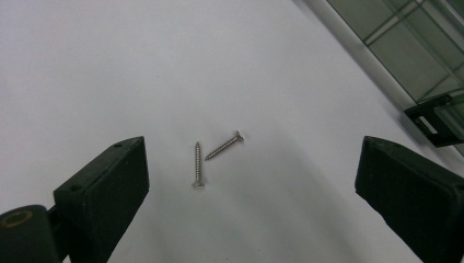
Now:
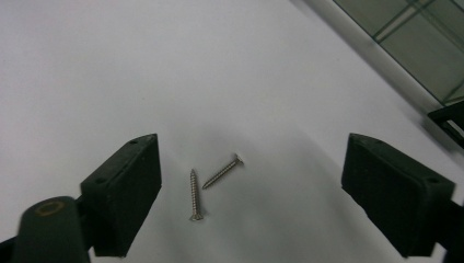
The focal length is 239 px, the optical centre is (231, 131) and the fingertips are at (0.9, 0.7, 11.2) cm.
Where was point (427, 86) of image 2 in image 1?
[406, 87]
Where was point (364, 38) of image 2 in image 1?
[356, 42]
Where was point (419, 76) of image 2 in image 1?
[400, 77]
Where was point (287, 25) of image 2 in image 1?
[289, 24]
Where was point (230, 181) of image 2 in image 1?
[230, 155]
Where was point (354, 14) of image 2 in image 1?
[348, 20]
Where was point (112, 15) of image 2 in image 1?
out of view
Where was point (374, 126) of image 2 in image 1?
[359, 120]
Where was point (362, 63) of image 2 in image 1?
[352, 62]
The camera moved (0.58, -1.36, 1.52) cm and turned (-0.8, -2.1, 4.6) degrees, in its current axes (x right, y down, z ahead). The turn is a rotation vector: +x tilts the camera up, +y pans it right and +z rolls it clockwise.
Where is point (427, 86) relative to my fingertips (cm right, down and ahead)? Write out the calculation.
Match in image 1: (406, 87)
Lens distortion: small
Without the rotation = (406, 87) rotated by (0.8, 2.1, -4.6) degrees = (416, 68)
Parallax in y = 68 - 86 = -18 px
Pixels from centre = 68 - 131 = -63 px
Depth = (focal length * move down - pixels from centre * move ahead) / parallax = (239 * (-1.36) - (-63) * 1.52) / (-18) = (-325.04 - (-95.76)) / (-18) = -229.28 / (-18) = 12.7 cm
Right of the camera = (x - centre x) * depth / focal length = (427 - 231) * 12.7 / 239 = 10.4 cm
Down from the camera = (y - centre y) * depth / focal length = (86 - 131) * 12.7 / 239 = -2.4 cm
From the fingertips = (right, down, depth) - fingertips = (10.4, -2.4, 12.7) - (0.9, 0.7, 11.2) = (9.5, -3.1, 1.5) cm
Would closing now pinch that exact spot? no
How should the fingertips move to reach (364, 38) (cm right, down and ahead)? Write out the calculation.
Match in image 1: (356, 42)
Lens distortion: small, but the point shifts too little to triangulate reliably
Depth by eye ~ 12.8 cm
Right of the camera = (x - centre x) * depth / focal length = (364 - 231) * 12.8 / 239 = 7.1 cm
Down from the camera = (y - centre y) * depth / focal length = (38 - 131) * 12.8 / 239 = -5.0 cm
From the fingertips = (right, down, depth) - fingertips = (7.1, -5.0, 12.8) - (0.9, 0.7, 11.2) = (6.2, -5.7, 1.6) cm
Would closing now pinch that exact spot? no
